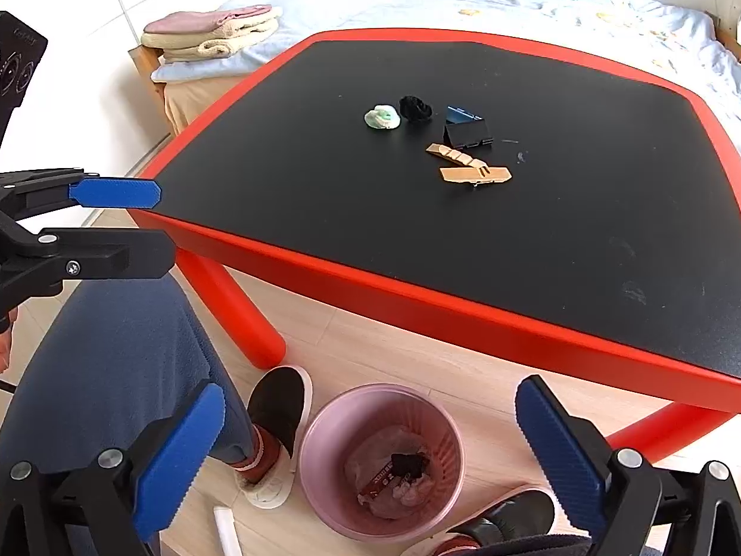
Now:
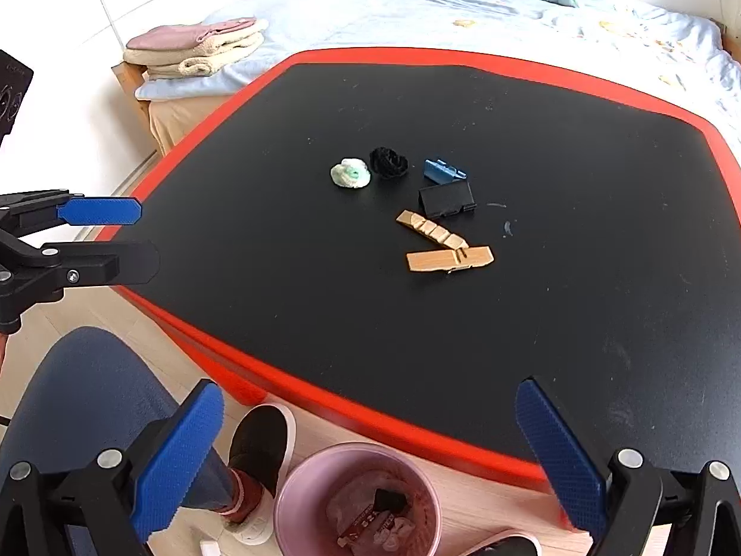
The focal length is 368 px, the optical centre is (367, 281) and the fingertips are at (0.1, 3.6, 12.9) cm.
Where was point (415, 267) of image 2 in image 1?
[447, 178]
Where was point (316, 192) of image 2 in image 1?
[349, 135]
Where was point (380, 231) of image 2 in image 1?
[411, 159]
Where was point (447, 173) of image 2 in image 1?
[466, 116]
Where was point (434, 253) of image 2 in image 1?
[462, 169]
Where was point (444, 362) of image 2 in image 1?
[477, 250]
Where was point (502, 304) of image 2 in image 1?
[521, 210]
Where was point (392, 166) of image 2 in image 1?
[420, 111]
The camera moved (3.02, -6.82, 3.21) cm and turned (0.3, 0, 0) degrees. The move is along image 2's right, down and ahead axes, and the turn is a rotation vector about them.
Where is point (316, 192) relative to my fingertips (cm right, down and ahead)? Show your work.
Match in image 1: (349, 135)
Lens distortion: too large to triangulate
Depth ≈ 31.9 cm
Right of the camera ≈ -4.5 cm
Down from the camera ≈ -7.9 cm
Offset = (right, down, depth) - fingertips = (-4.5, -7.9, 31.9) - (0.1, 3.6, 12.9) = (-4.6, -11.5, 19.0) cm
Would the fingertips close on that exact spot? no
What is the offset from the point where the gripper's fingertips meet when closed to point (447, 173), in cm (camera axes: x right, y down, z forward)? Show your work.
Match in image 1: (466, 116)
Lens distortion: too large to triangulate
Depth ≈ 28.8 cm
Right of the camera ≈ 6.6 cm
Down from the camera ≈ -8.9 cm
Offset = (right, down, depth) - fingertips = (6.6, -8.9, 28.8) - (0.1, 3.6, 12.9) = (6.5, -12.5, 15.9) cm
Would the fingertips close on that exact spot? no
